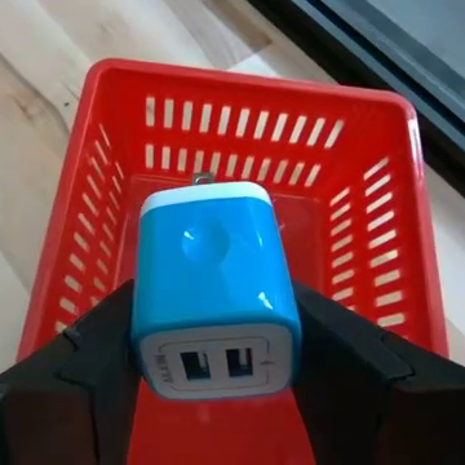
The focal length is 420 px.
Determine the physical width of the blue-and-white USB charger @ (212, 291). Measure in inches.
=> Approx. 1.2 in.
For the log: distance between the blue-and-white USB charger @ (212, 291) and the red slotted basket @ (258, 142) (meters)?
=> Approx. 0.101 m.
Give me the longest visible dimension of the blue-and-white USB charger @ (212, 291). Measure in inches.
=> Approx. 1.8 in.
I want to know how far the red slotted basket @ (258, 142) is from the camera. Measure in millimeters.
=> Approx. 166 mm.
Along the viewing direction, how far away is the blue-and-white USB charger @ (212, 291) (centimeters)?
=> Approx. 8.0 cm.
